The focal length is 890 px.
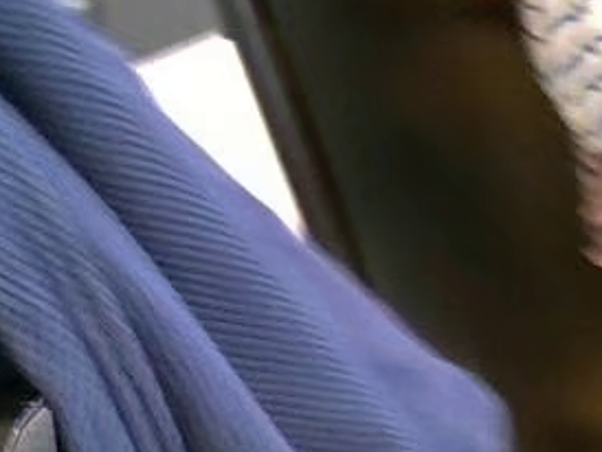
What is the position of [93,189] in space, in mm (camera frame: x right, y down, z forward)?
(-25, -4, 105)

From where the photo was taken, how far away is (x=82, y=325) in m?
0.097

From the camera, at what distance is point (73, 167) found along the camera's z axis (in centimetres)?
10.7

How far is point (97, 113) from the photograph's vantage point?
11.0 cm

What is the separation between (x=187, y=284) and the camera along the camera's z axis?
0.106 metres

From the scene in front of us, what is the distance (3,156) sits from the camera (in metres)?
0.099

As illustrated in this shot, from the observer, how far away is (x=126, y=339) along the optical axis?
98 millimetres

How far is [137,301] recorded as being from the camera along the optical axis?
0.100 m

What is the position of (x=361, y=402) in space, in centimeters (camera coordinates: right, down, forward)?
(0.8, 2.4, 12.1)

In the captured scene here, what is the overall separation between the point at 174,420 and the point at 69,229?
2.4 centimetres

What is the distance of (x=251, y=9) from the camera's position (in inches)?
39.05

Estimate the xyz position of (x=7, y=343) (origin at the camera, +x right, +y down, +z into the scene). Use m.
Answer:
(-0.030, 0.012, 0.091)

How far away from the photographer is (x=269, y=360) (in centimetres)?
11.2
